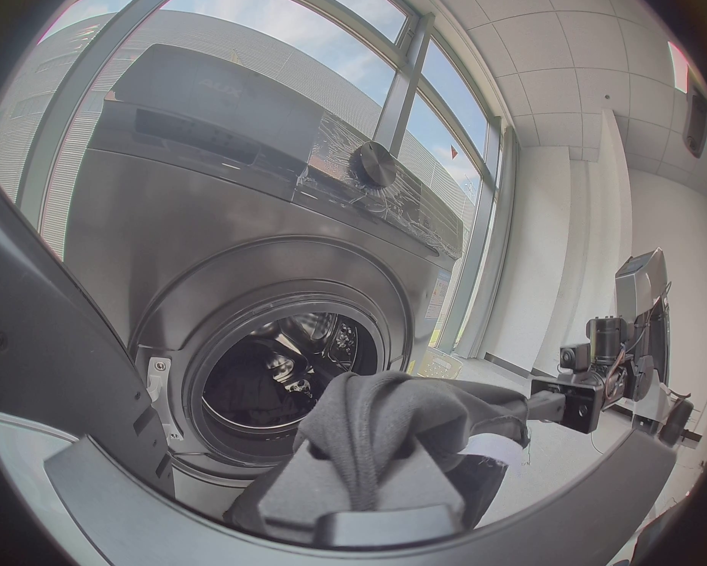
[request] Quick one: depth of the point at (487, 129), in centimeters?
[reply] 169.4 cm.
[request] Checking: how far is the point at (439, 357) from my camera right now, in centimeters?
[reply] 96.2 cm.
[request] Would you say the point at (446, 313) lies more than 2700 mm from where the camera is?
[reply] Nope.
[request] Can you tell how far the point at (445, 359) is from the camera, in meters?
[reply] 0.937 m.
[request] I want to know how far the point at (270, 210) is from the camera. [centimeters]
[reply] 17.0 cm.
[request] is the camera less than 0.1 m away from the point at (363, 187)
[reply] Nope.
